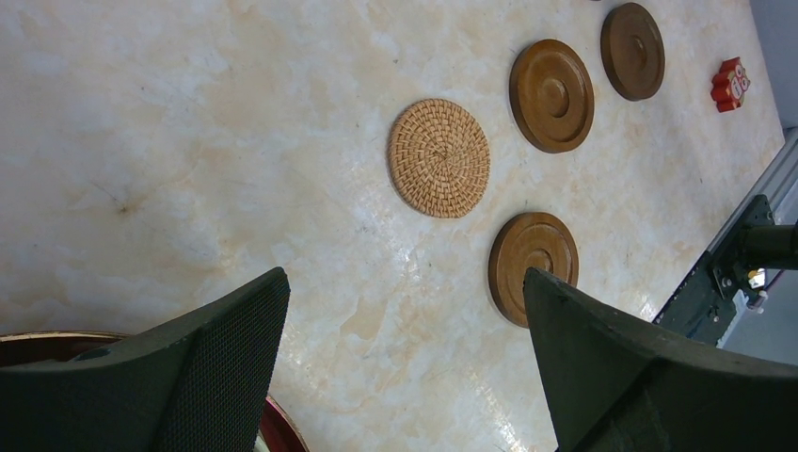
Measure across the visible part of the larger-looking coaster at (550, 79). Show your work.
Actual size ~ 10.7 cm
Opposite edges: (538, 42), (565, 151)
Size in pixels = sqrt((565 - 538)**2 + (151 - 42)**2) = 112 px
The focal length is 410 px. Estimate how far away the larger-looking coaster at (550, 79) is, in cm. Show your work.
Distance from the camera = focal length * actual size / size in pixels = 410 * 10.7 / 112 = 39.2 cm
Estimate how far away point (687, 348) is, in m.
0.078
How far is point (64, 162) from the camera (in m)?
0.219
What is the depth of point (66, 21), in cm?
22.0
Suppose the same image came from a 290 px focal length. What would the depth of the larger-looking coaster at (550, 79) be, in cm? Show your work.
Distance from the camera = focal length * actual size / size in pixels = 290 * 10.7 / 112 = 27.7 cm
